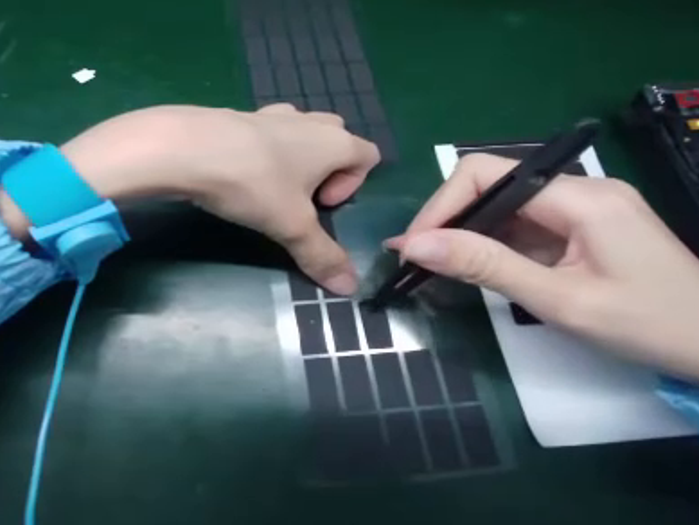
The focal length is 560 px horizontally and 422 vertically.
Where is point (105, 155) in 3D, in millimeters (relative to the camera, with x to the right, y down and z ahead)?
(-66, -38, 140)

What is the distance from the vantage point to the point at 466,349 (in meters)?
0.231

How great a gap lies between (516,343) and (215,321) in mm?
115

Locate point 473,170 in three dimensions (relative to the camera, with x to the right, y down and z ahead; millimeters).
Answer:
(39, -40, 185)

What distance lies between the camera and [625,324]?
0.168 m

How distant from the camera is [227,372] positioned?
0.212 m

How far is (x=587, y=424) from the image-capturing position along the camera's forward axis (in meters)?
0.225

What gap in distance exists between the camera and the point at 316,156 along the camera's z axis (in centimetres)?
18.9

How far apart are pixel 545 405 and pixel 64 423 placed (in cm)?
17.2

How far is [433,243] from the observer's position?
0.585 ft

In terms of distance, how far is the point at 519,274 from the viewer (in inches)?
6.96

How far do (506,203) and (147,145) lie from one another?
10.9cm

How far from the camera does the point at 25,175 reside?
140 millimetres

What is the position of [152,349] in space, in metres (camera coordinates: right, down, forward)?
(-0.076, 0.043, 0.212)

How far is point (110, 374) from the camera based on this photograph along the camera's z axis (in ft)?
0.684
